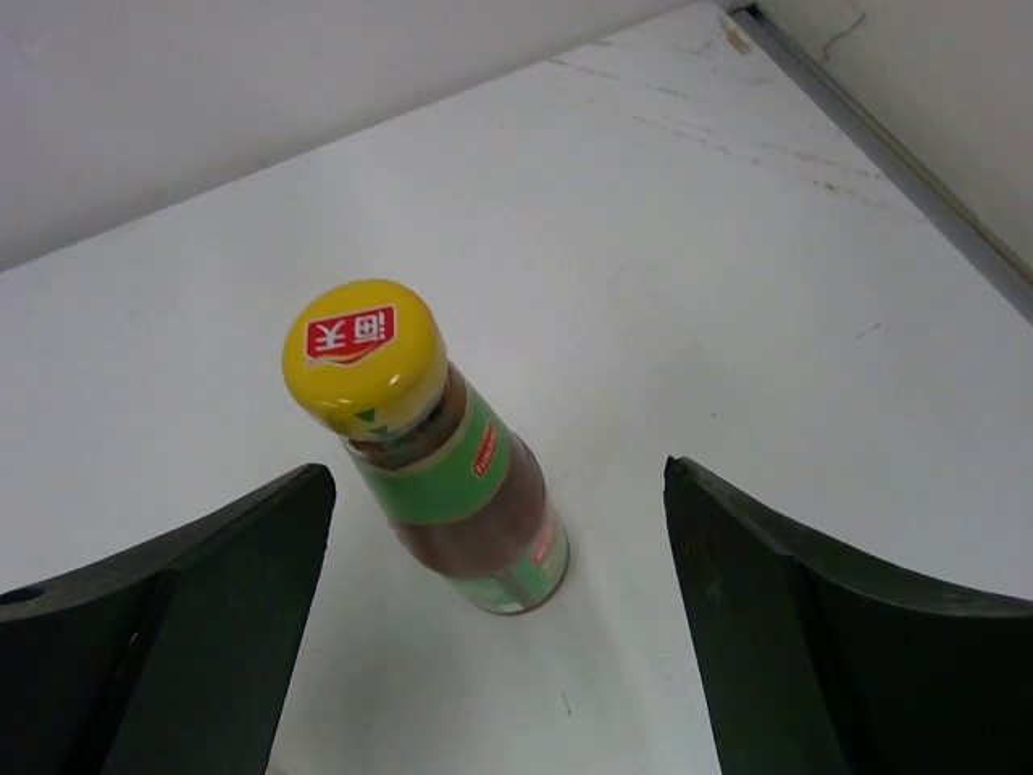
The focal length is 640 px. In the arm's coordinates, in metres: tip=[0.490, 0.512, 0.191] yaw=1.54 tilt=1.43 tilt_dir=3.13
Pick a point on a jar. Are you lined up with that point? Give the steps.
Jar: pixel (457, 483)
Spot straight below the gripper: (529, 558)
Offset right in the picture ≈ -0.012 m
Offset up in the picture ≈ 0.003 m
Picture right, in the arm's axes = (cos(yaw), sin(yaw)) = (cos(1.54), sin(1.54)) = (0.031, 1.000)
Picture up, in the arm's axes = (-sin(yaw), cos(yaw)) = (-1.000, 0.031)
Move = offset right × picture right + offset up × picture up = -0.012 × (0.031, 1.000) + 0.003 × (-1.000, 0.031) = (-0.003, -0.012) m
New position = tip + move = (0.490, 0.512) + (-0.003, -0.012) = (0.487, 0.500) m
Length of the move = √((-0.003)² + (-0.012)²) = 0.012 m
Lined up (within 0.02 m)? 0.012 < 0.02, so yes
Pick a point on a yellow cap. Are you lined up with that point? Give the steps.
Yellow cap: pixel (363, 351)
Spot straight below the gripper: (529, 558)
Offset right in the picture ≈ -0.020 m
Offset up in the picture ≈ 0.010 m
Picture right, in the arm's axes = (cos(yaw), sin(yaw)) = (cos(1.54), sin(1.54)) = (0.031, 1.000)
Picture up, in the arm's axes = (-sin(yaw), cos(yaw)) = (-1.000, 0.031)
Move = offset right × picture right + offset up × picture up = -0.020 × (0.031, 1.000) + 0.010 × (-1.000, 0.031) = (-0.011, -0.020) m
New position = tip + move = (0.490, 0.512) + (-0.011, -0.020) = (0.479, 0.492) m
Length of the move = √((-0.011)² + (-0.020)²) = 0.023 m
Lined up (within 0.02 m)? 0.023 ≥ 0.02, so no
